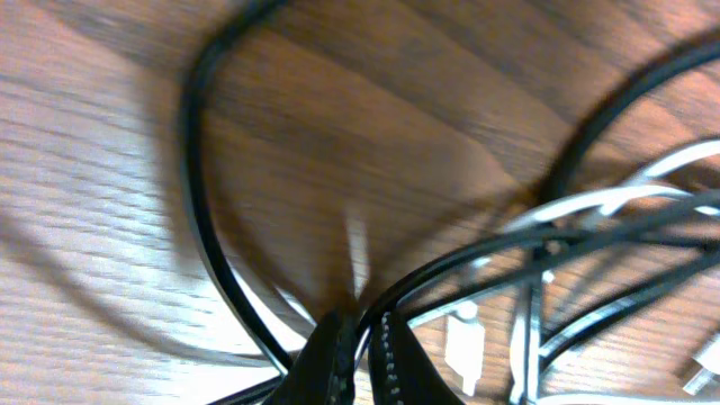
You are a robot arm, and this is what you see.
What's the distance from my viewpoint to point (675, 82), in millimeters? 89 millimetres
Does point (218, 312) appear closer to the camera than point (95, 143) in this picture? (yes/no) No
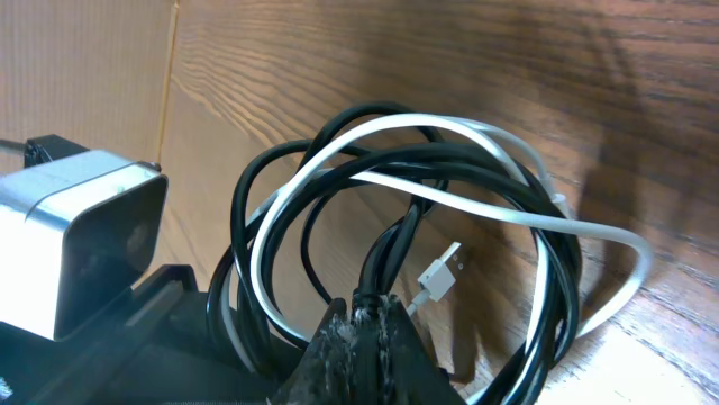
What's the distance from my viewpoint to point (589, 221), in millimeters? 132 millimetres
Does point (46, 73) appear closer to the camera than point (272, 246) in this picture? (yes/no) No
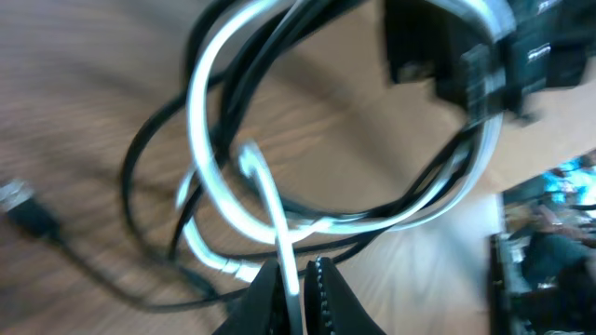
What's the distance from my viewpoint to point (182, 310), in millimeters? 193 millimetres
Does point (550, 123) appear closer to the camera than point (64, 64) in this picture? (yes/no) No
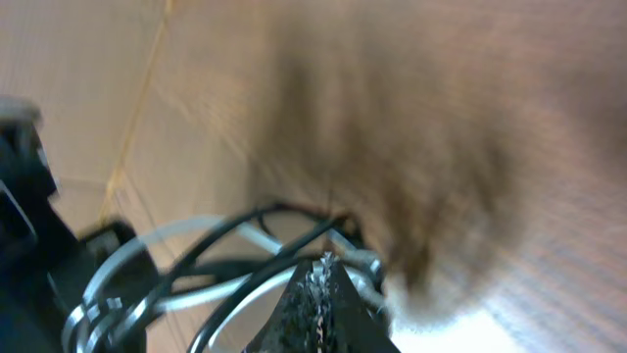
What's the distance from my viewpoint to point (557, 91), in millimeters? 176 millimetres
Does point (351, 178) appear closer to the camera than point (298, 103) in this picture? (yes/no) Yes
